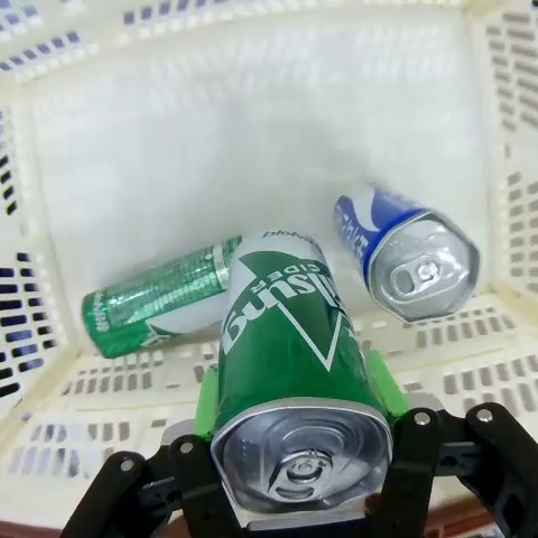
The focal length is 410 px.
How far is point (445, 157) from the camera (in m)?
0.282
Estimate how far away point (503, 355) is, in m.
0.222
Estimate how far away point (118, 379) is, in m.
0.274
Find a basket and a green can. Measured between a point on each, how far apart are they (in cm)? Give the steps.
Basket: pixel (107, 139), depth ≈ 27.5 cm
Green can: pixel (174, 299), depth ≈ 26.9 cm
Offset across the image ≈ 13.3 cm
Depth offset = 27.5 - 26.9 = 0.6 cm
Distance = √(offset across the image² + depth offset²) = √(13.3² + 0.6²) = 13.3 cm
